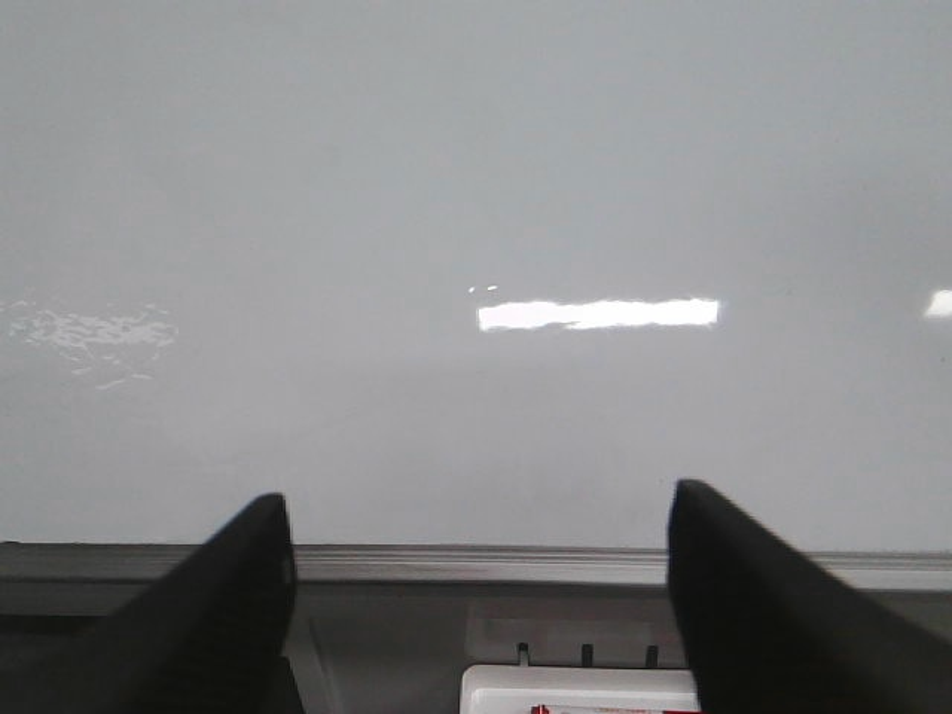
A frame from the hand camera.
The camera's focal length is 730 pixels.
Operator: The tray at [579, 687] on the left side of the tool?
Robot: No
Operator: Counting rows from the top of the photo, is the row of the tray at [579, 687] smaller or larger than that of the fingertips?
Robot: Larger
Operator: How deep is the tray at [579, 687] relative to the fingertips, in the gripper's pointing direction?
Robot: 9.8 inches
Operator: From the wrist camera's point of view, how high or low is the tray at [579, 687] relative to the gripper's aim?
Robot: Down by 11.4 inches
